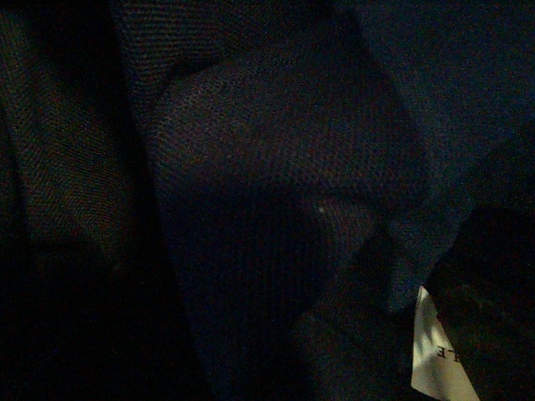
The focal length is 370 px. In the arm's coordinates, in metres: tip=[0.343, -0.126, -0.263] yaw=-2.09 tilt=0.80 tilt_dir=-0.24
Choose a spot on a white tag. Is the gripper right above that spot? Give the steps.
White tag: pixel (438, 355)
Spot straight below the gripper: (267, 265)
Offset right in the image: about 0.042 m
Offset up in the image: about -0.022 m
Image right, in the arm's axes = (cos(yaw), sin(yaw)) = (cos(-2.09), sin(-2.09)) = (-0.496, -0.868)
Image up, in the arm's axes = (-sin(yaw), cos(yaw)) = (0.868, -0.496)
Move = offset right * image right + offset up * image up = 0.042 * (-0.496, -0.868) + (-0.022) * (0.868, -0.496) = (-0.040, -0.026) m
Goal = tip + move = (0.343, -0.126) + (-0.040, -0.026) = (0.303, -0.152) m
Distance to move = sqrt((-0.040)^2 + (-0.026)^2) = 0.048 m
Lined up (within 0.02 m)? 0.048 >= 0.02, so no
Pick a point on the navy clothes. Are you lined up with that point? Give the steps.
Navy clothes: pixel (248, 169)
Spot straight below the gripper: (267, 265)
Offset right in the image: about 0.007 m (measured parallel to the ground, though from here the point appears left of the landing spot)
Offset up in the image: about 0.014 m
Image right, in the arm's axes = (cos(yaw), sin(yaw)) = (cos(-2.09), sin(-2.09)) = (-0.496, -0.868)
Image up, in the arm's axes = (-sin(yaw), cos(yaw)) = (0.868, -0.496)
Move = offset right * image right + offset up * image up = 0.007 * (-0.496, -0.868) + 0.014 * (0.868, -0.496) = (0.009, -0.013) m
Goal = tip + move = (0.343, -0.126) + (0.009, -0.013) = (0.352, -0.139) m
Distance to move = sqrt(0.009^2 + (-0.013)^2) = 0.016 m
Lined up (within 0.02 m)? 0.016 < 0.02, so yes
